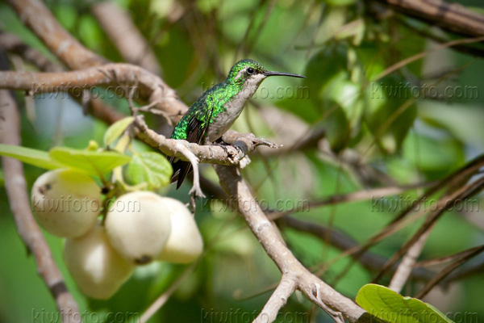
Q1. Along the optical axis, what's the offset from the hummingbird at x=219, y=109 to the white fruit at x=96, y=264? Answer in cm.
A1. -8

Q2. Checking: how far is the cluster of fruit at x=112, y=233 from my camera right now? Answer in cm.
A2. 28

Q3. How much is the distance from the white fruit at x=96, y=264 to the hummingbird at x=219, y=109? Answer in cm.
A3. 11

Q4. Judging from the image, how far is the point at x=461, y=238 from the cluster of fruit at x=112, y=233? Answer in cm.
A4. 31

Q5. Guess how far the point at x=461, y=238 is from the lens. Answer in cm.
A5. 52

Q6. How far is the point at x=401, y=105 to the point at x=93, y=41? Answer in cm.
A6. 23

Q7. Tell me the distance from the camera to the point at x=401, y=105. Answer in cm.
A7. 34

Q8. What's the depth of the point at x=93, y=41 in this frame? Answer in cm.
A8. 50

